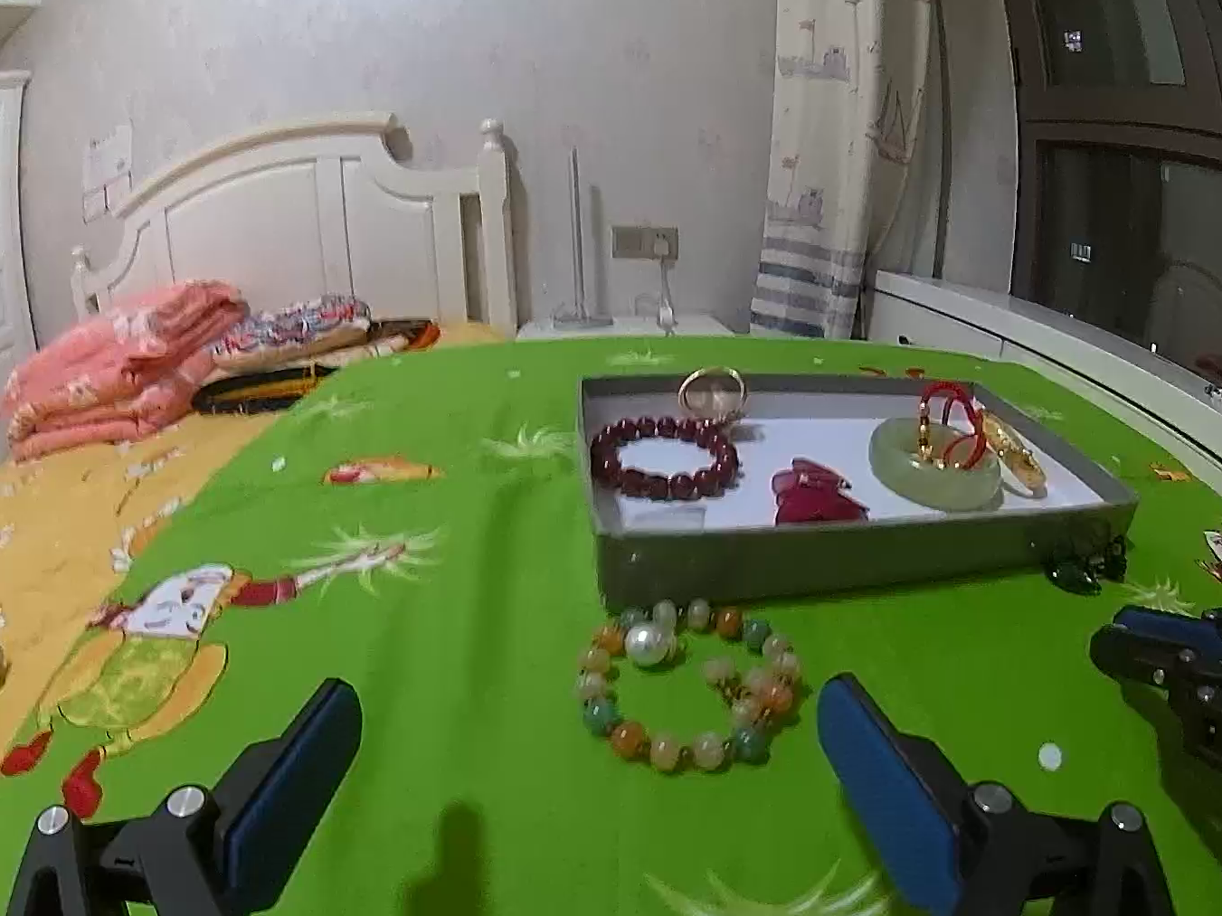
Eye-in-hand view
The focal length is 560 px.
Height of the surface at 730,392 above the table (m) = 0.020
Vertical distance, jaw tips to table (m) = 0.032
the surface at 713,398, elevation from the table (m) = 0.019
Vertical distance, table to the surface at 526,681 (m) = 0.000
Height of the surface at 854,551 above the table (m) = 0.022
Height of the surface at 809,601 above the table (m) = 0.000
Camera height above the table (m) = 0.132
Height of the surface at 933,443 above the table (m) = 0.016
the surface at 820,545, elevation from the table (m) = 0.025
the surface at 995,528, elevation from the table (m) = 0.026
